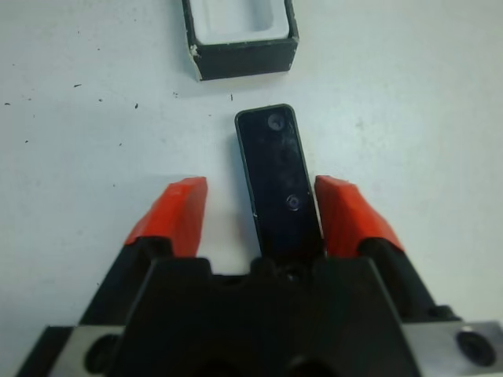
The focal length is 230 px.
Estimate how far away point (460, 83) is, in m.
0.131
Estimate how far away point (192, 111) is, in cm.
11.6
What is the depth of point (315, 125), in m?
0.120
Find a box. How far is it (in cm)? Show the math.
Position in the image: (244, 60)
Edges: (187, 41), (297, 29)
Span in the image = sqrt((297 - 187)^2 + (41 - 29)^2) = 111 px
Real span ≈ 4.7 cm
Depth = focal length * real span / span in the image = 230 * 4.7 / 111 = 9.7 cm
